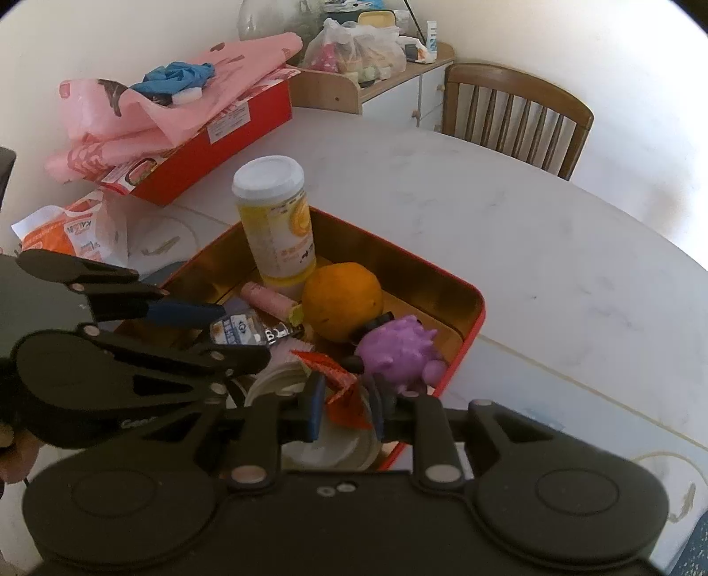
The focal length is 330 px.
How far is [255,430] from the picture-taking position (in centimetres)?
7.3

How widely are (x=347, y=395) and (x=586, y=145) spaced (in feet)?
3.582

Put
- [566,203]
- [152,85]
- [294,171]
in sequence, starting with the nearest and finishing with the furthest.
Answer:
[294,171], [152,85], [566,203]

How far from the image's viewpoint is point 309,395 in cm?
10.2

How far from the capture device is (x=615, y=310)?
0.242m

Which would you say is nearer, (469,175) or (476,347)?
(476,347)

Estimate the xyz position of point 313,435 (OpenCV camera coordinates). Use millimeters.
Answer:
(-10, 38, 90)

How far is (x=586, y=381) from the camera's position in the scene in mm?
207

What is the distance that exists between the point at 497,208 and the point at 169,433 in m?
0.362

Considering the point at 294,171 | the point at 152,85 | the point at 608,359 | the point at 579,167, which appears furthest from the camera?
the point at 579,167

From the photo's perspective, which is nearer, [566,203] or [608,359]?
[608,359]

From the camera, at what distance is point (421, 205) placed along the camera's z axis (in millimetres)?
334

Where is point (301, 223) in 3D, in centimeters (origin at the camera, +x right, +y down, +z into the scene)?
(-2.8, -5.0, 20.3)

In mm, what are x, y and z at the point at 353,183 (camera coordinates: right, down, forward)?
(9, -138, 365)

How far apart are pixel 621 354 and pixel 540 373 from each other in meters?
0.097

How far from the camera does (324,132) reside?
0.452 meters

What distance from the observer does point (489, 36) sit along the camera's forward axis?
666 mm

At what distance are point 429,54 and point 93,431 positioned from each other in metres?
0.934

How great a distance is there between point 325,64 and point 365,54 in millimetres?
86

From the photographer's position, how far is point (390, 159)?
0.393m

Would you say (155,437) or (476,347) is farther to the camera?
(476,347)

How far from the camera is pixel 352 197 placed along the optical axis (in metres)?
0.347

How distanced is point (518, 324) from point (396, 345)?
12.9 centimetres
